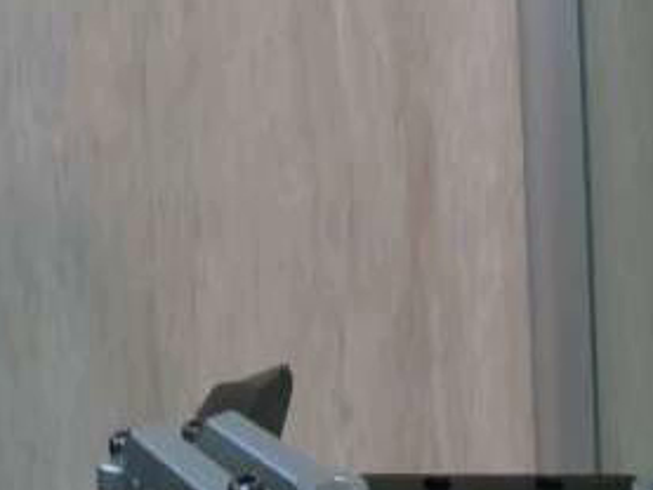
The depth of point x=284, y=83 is 0.498 m.
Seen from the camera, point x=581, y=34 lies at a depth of 0.508 m.
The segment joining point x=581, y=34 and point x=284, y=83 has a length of 0.206 m.
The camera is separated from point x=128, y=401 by 0.491 m.
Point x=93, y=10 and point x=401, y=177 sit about 0.209 m from each other.
